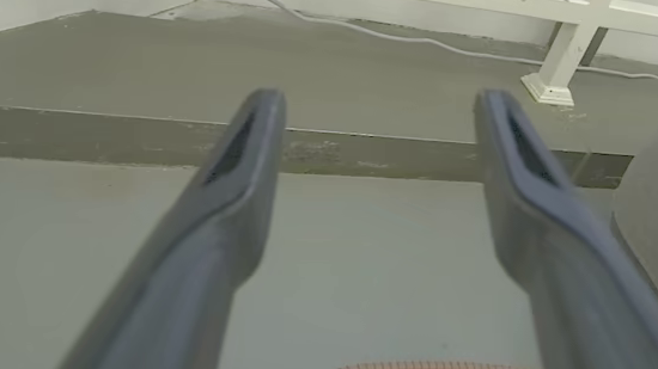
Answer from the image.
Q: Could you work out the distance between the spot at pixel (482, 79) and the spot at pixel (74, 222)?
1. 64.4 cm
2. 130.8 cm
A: 1
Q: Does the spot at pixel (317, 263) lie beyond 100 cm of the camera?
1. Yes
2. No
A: 2
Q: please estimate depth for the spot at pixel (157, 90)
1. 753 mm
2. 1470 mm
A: 1
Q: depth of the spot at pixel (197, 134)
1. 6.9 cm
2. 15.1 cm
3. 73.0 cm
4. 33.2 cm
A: 3
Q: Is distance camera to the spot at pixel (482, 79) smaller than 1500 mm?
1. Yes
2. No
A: 1
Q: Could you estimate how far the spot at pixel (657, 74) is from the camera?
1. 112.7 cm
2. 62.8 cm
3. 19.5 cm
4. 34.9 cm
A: 1
